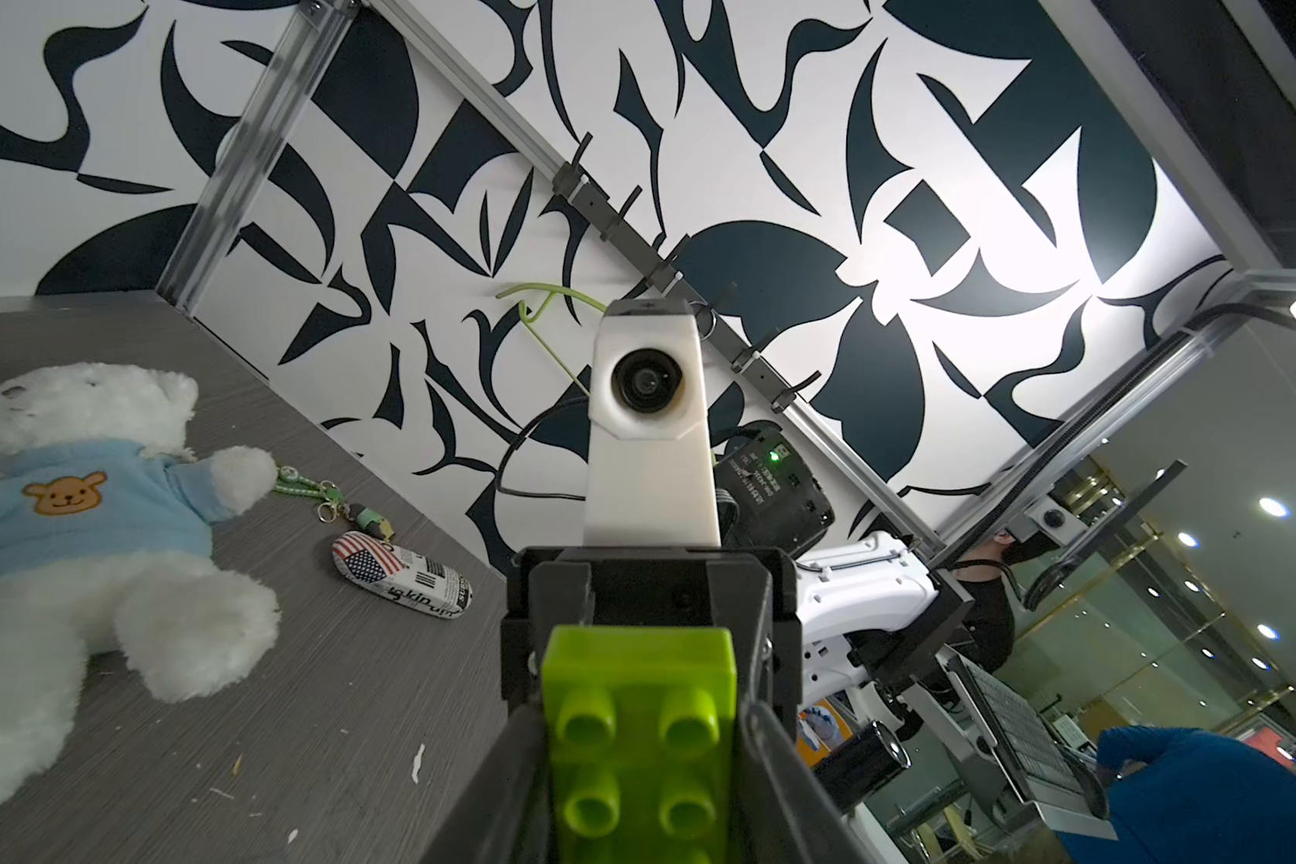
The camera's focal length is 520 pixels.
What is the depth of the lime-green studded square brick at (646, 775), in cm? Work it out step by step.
Real size ≈ 2.7 cm
Opposite edges: (553, 775), (729, 775)
Apparent size = 729 - 553 = 176 px
Distance = focal length * real size / apparent size = 520 * 2.7 / 176 = 8.0 cm
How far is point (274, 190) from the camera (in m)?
0.71
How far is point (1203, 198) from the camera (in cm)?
58.5
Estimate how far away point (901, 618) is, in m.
0.42
